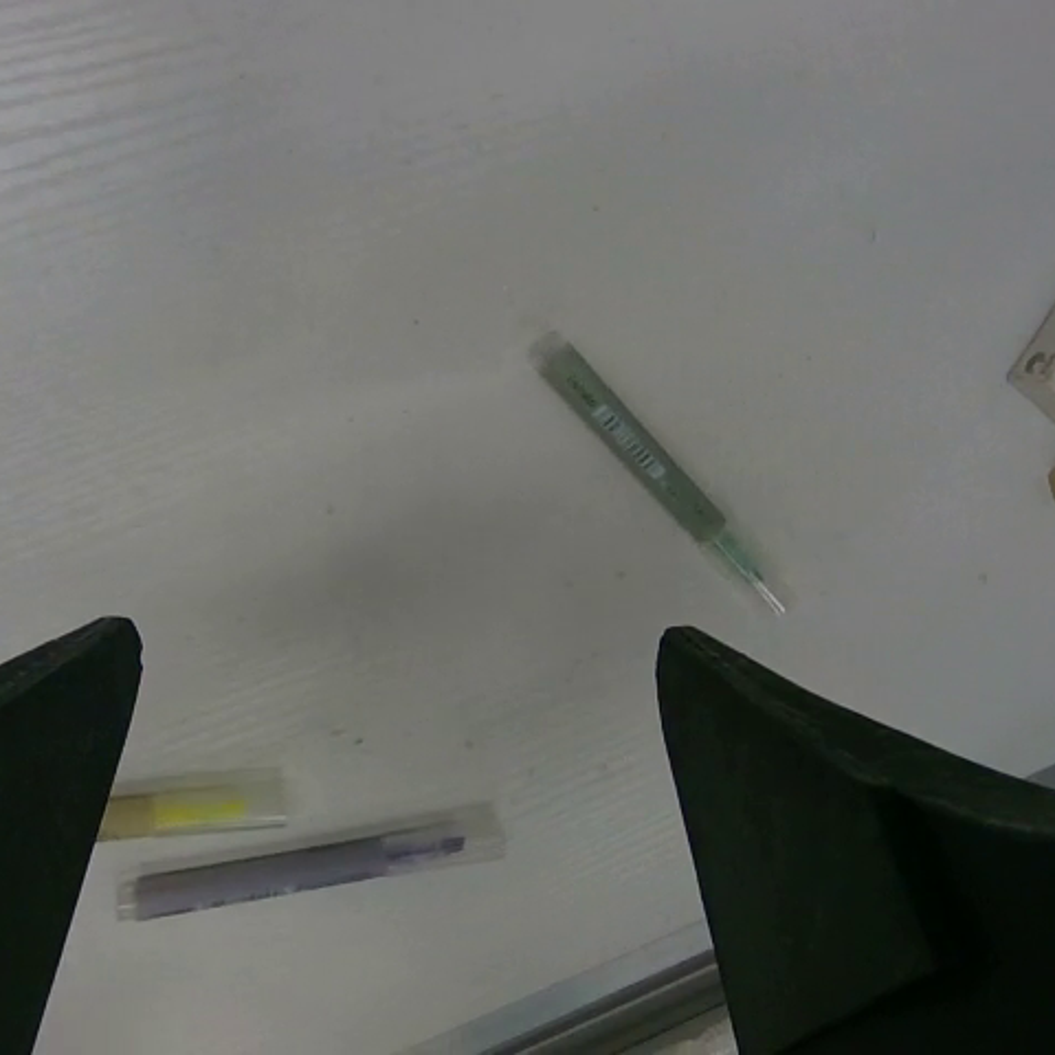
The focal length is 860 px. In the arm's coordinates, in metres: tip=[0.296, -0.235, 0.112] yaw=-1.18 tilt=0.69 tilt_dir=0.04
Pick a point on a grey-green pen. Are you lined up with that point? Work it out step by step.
Grey-green pen: pixel (557, 361)
Spot straight below the gripper: (311, 521)
Gap right in the picture ≈ 0.069 m
Gap up in the picture ≈ 0.043 m
Picture right, in the arm's axes = (cos(yaw), sin(yaw)) = (cos(-1.18), sin(-1.18)) = (0.381, -0.925)
Picture up, in the arm's axes = (-sin(yaw), cos(yaw)) = (0.925, 0.381)
Move = gap right * picture right + gap up * picture up = 0.069 * (0.381, -0.925) + 0.043 * (0.925, 0.381) = (0.066, -0.047) m
Target = tip + move = (0.296, -0.235) + (0.066, -0.047) = (0.362, -0.282) m
Distance to move = sqrt(0.066^2 + (-0.047)^2) = 0.081 m
Lined up (within 0.02 m)? 0.081 >= 0.02, so no
